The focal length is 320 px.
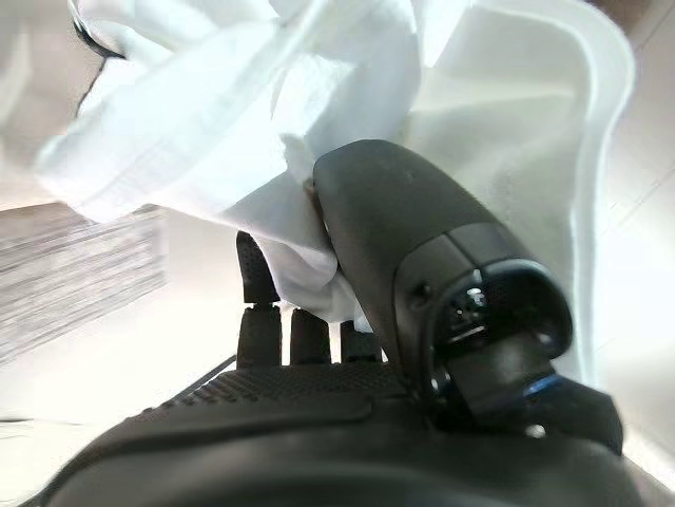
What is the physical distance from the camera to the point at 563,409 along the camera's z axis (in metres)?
0.05

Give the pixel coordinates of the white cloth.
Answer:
[263,105]

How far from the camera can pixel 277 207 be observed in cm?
10.0

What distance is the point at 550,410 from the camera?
0.05 metres
